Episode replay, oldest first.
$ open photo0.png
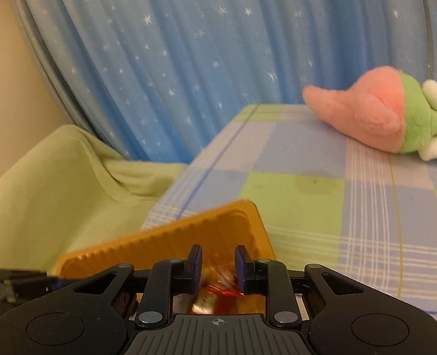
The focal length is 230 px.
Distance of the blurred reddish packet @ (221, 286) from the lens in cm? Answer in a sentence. I'd say 20.5 centimeters.
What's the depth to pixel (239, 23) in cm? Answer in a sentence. That's 48.2 centimeters.
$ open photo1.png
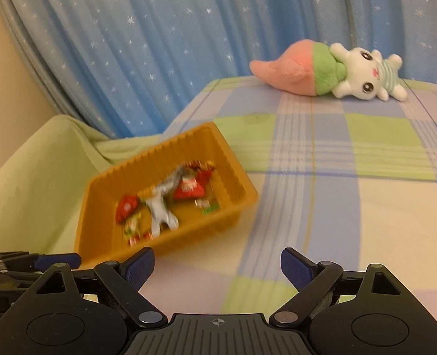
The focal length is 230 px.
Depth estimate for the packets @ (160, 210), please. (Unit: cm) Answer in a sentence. It's about 34.1 centimeters away.
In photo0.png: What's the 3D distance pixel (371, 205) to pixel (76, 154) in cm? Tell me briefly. ~111.1 centimeters
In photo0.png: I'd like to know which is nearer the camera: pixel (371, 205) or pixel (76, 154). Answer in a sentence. That would be pixel (371, 205).
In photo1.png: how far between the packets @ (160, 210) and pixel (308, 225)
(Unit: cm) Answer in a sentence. It's about 21.5 centimeters.
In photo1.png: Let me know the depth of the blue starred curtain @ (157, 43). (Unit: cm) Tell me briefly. Looks like 75.0 centimeters.
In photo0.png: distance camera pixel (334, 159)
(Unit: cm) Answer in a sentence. It's roughly 33.4 centimeters from the lens.
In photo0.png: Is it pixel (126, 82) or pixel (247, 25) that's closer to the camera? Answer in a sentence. Pixel (247, 25) is closer.
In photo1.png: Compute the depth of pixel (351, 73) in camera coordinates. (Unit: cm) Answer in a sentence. Its depth is about 40.4 centimeters.
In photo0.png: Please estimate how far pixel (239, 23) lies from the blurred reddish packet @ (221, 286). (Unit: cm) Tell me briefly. About 56.4 centimeters, straight-line.
